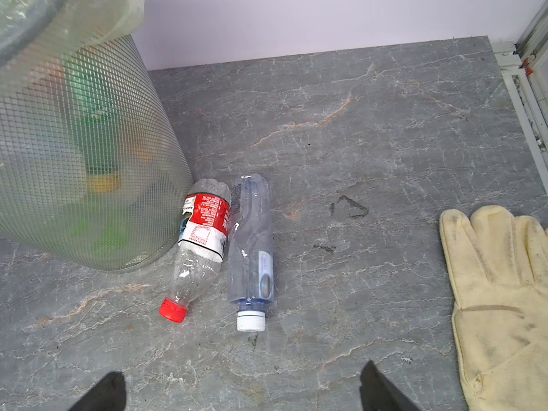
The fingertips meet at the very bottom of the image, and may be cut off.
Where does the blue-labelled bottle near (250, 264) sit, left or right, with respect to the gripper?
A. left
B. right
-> B
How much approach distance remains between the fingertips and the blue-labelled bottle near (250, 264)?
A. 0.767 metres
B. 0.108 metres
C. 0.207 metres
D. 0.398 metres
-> C
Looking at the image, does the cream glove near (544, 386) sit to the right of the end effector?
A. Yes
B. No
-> A
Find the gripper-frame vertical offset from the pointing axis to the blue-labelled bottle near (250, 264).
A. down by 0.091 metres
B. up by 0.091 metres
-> A
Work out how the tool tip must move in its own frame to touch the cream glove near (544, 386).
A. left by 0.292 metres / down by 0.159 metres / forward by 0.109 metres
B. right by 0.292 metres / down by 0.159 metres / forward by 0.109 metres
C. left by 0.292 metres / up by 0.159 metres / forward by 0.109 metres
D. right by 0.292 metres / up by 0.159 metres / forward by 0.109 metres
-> B
